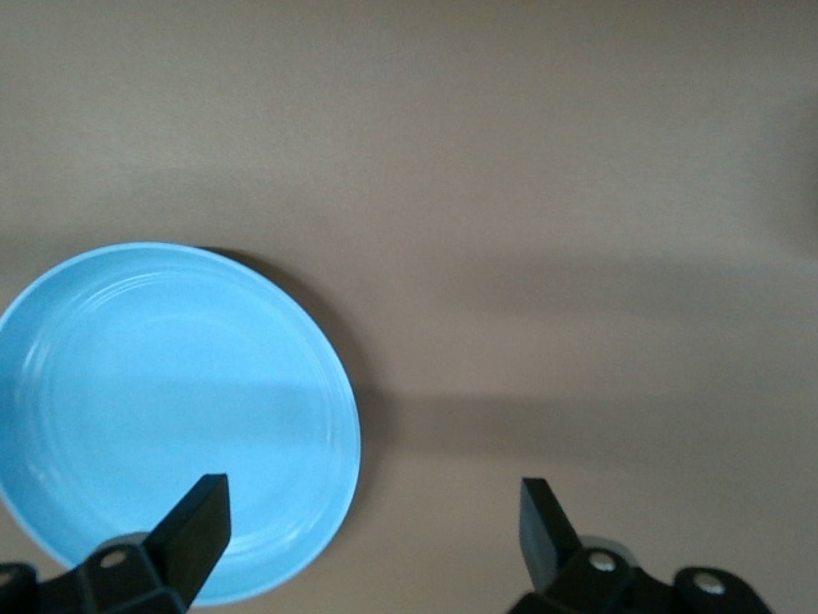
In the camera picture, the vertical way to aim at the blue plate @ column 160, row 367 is up.
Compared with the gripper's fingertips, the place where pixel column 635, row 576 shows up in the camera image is lower.
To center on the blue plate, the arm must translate left.
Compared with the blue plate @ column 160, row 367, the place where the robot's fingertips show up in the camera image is lower.
